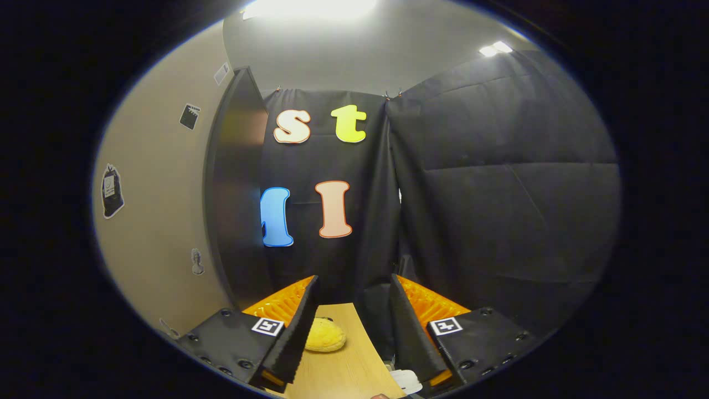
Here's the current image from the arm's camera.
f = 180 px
**Question:** Which is the more distant of the spot at pixel (x=420, y=98) and the spot at pixel (x=465, y=302)?
**Answer:** the spot at pixel (x=420, y=98)

**Question:** Which is the more distant of the spot at pixel (x=420, y=151) and the spot at pixel (x=360, y=246)?
**Answer:** the spot at pixel (x=360, y=246)

**Question:** Which is the more distant of the spot at pixel (x=390, y=132) and the spot at pixel (x=262, y=113)?
**Answer:** the spot at pixel (x=390, y=132)

**Question:** I'd like the distance from the camera to the spot at pixel (x=341, y=336).
**Answer:** Somewhere near 43 centimetres.

